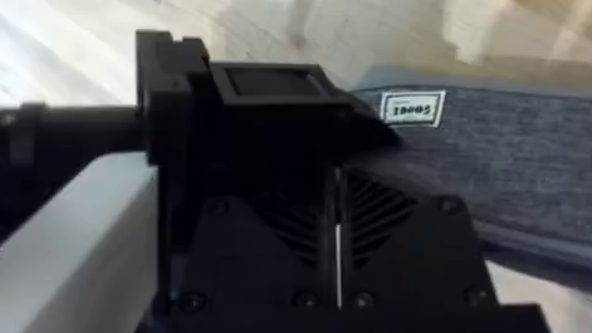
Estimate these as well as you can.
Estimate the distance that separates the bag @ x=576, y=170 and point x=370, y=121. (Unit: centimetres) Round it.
~9 centimetres
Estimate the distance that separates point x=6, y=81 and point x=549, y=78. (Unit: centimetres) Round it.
~53 centimetres
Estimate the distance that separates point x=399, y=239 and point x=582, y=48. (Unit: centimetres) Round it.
~16 centimetres
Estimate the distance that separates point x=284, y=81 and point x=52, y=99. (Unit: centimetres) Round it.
~38 centimetres
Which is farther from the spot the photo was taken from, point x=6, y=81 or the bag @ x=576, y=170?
point x=6, y=81
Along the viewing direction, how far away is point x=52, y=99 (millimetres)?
~484 millimetres
